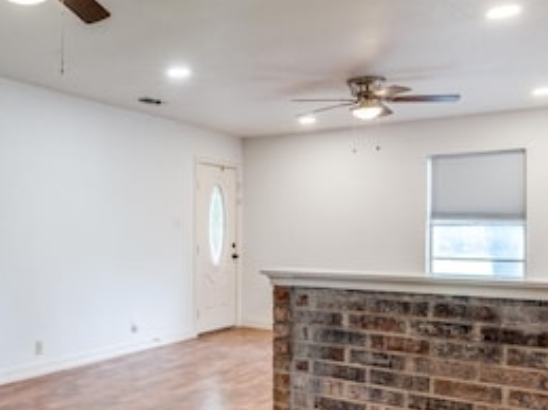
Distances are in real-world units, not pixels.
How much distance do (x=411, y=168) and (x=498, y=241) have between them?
1.20 meters

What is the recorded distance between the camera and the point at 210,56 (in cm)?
473

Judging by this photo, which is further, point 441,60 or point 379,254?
point 379,254

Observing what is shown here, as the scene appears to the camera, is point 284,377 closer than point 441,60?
Yes

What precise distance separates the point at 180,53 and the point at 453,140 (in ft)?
13.2

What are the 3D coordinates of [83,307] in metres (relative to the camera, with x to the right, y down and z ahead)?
(-1.84, 0.99, 5.85)

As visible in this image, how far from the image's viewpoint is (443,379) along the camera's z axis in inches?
116

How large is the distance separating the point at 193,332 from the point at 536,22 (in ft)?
15.9

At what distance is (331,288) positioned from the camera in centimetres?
319

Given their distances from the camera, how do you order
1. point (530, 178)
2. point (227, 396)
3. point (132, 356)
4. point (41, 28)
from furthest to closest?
1. point (530, 178)
2. point (132, 356)
3. point (227, 396)
4. point (41, 28)

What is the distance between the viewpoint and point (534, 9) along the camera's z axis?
4196 millimetres

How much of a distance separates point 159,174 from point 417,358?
464cm

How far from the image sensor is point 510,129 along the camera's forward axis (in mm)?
7502

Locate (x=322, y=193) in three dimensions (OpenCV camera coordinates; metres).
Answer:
(0.53, -0.13, 8.33)

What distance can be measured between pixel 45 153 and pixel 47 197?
404 millimetres

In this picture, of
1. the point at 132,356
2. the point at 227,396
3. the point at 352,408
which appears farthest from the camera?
the point at 132,356

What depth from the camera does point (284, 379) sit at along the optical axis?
3235 mm

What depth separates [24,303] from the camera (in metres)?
5.15

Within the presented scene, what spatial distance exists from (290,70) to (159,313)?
3.18m

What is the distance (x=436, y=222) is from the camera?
7.85 metres

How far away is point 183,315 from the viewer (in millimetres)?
7446

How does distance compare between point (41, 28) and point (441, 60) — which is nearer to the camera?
point (41, 28)

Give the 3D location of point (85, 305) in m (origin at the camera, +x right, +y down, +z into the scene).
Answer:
(-1.83, 0.98, 5.89)
